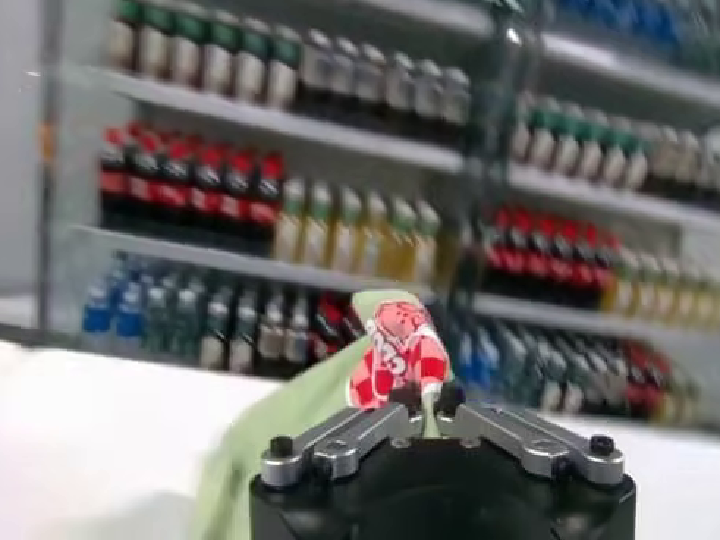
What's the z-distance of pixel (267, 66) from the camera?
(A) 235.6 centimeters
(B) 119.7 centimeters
(B) 119.7 centimeters
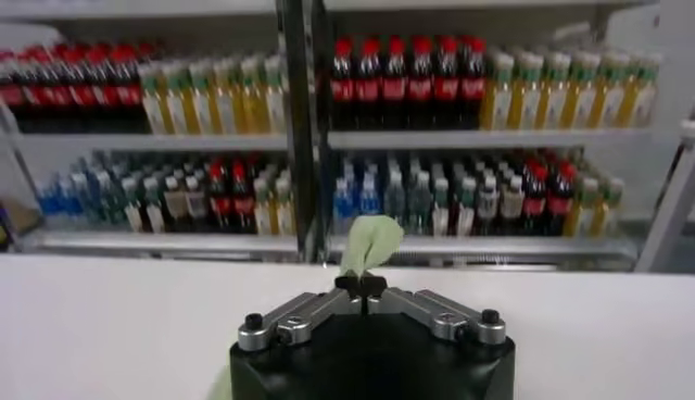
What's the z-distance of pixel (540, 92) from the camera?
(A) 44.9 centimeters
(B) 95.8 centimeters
(B) 95.8 centimeters
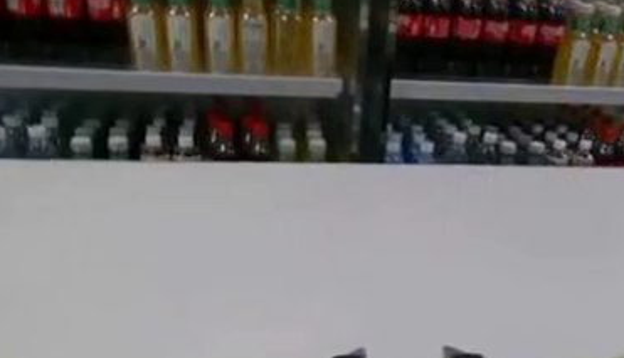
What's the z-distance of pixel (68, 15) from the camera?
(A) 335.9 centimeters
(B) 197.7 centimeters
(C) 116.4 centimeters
(C) 116.4 centimeters
